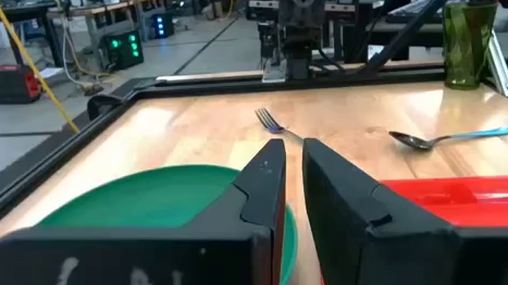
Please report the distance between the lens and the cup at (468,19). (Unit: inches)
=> Maybe 24.5 in.
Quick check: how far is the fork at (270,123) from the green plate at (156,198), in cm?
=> They're about 25.3 cm apart.
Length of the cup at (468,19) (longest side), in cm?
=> Best guess, 15.3 cm.
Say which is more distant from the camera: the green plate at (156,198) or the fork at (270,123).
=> The fork.
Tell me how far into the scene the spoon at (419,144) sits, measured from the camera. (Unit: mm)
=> About 463 mm from the camera.
